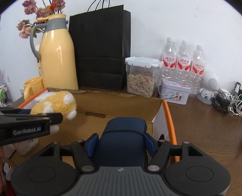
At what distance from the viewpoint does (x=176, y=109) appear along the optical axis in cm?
33.1

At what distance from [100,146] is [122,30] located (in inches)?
13.77

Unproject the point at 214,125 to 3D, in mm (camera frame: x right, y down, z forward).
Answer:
(293, 52, 263)

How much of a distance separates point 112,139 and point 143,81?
28.0 cm

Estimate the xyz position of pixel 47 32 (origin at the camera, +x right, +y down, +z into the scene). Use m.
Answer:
(-0.243, -0.253, 0.243)

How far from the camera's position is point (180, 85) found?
1.129 ft

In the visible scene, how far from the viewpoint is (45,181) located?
0.123 ft

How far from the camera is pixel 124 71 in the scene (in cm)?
39.4

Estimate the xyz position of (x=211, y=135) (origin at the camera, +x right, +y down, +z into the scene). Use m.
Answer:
(0.250, 0.073, 0.228)

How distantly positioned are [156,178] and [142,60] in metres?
0.352

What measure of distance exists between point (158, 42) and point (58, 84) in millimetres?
414

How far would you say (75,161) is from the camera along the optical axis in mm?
62

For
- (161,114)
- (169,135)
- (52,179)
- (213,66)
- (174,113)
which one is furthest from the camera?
(213,66)

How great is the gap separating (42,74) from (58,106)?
27.7 cm

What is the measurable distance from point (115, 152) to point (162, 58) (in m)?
0.398

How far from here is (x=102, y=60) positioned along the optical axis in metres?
0.383

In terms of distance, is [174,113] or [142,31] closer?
[174,113]

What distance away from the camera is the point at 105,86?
43.4cm

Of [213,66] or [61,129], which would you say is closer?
[61,129]

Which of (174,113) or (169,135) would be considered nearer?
(169,135)

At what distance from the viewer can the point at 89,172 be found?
0.052 metres

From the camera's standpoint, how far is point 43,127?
9.7 centimetres

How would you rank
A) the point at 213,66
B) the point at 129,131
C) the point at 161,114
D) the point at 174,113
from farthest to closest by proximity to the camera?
the point at 213,66 > the point at 174,113 > the point at 161,114 > the point at 129,131
